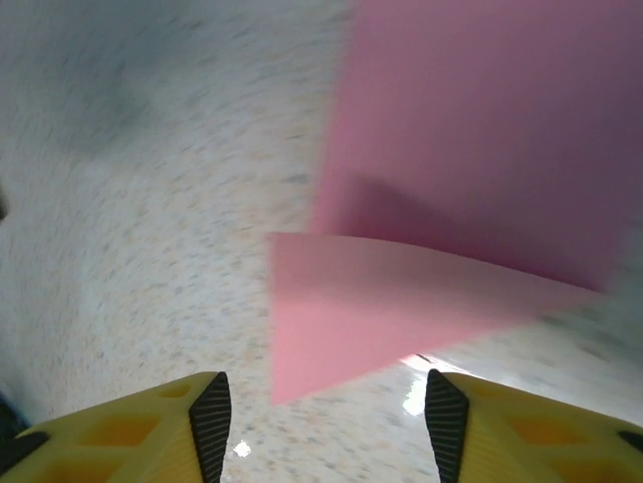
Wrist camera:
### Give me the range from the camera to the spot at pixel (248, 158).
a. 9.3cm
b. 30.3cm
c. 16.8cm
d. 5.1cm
c

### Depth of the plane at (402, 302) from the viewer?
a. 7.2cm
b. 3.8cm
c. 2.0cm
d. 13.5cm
d

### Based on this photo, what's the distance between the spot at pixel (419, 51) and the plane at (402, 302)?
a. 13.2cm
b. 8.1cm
b

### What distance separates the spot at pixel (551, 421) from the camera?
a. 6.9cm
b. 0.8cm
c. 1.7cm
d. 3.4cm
a

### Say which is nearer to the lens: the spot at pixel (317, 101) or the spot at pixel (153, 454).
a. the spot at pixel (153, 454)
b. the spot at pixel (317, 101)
a

